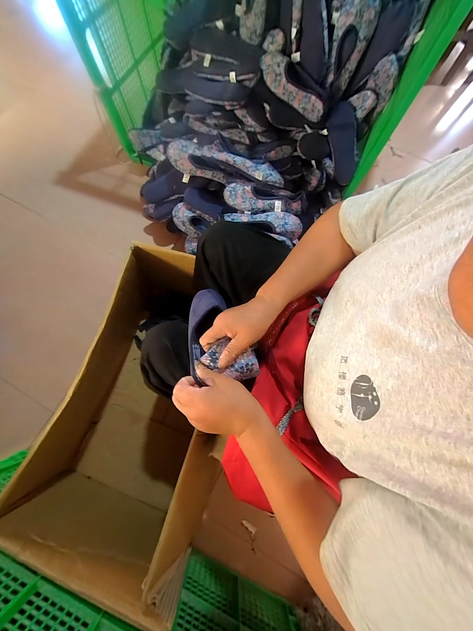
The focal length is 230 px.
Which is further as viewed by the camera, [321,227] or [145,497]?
[145,497]

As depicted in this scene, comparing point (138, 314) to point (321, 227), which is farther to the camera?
point (138, 314)

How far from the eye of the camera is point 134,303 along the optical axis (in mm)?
867

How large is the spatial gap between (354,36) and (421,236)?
2.952 ft

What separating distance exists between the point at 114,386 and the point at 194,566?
1.899ft

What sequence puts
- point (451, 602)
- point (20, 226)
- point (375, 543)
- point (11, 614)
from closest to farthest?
point (451, 602) < point (375, 543) < point (11, 614) < point (20, 226)

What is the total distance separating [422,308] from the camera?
0.645ft

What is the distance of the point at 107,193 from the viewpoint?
42.17 inches

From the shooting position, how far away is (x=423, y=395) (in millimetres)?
177

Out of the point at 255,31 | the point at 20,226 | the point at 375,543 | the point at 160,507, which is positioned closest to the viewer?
the point at 375,543

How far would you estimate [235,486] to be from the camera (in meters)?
0.431

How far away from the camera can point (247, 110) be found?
0.804m

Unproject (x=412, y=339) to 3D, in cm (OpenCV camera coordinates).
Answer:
(15.1, 2.1, 19.7)

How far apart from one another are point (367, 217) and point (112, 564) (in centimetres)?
85.3

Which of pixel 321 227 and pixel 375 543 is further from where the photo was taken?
pixel 321 227

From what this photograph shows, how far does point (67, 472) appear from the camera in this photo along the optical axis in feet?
2.343

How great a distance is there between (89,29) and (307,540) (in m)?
1.465

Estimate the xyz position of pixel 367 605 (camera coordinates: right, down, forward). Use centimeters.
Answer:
(11.8, 26.2, 20.6)

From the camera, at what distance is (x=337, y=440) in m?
0.271

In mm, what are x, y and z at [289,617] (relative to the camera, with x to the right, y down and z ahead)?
(146, 828, 626)

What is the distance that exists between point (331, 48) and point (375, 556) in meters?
1.182

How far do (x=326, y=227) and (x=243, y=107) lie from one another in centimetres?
72.0

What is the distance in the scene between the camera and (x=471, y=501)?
0.466 ft
